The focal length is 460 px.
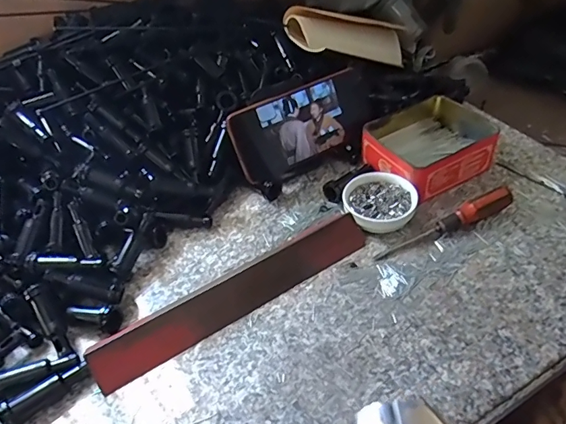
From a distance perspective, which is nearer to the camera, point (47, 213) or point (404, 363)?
point (404, 363)

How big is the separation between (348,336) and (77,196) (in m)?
0.300

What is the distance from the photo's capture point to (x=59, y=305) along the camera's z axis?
1.336ft

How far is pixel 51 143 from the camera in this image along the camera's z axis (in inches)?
19.33

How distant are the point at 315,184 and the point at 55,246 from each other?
0.903 ft

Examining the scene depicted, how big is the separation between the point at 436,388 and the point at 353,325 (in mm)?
80

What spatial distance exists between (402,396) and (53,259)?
322 mm

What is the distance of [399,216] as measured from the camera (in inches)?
17.50

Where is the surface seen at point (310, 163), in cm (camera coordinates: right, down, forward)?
(3.4, -5.9, 55.2)

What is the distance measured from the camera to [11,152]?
49.9 cm

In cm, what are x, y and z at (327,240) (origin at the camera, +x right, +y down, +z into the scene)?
(4.3, 2.8, 44.0)

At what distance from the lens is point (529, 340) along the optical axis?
1.185 feet

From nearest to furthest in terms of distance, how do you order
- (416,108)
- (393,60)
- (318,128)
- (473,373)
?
1. (473,373)
2. (318,128)
3. (416,108)
4. (393,60)

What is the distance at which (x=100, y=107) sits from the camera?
0.519m

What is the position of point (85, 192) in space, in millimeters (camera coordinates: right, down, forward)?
(-200, -20, 468)

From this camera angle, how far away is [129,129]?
0.524 meters

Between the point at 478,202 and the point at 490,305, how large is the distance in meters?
0.107

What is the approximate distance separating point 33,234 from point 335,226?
0.938 feet

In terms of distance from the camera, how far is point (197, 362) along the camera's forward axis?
37.4 centimetres

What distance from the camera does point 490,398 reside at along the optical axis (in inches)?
13.01

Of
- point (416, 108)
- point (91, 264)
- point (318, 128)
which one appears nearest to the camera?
point (91, 264)

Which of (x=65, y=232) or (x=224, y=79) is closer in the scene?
(x=65, y=232)
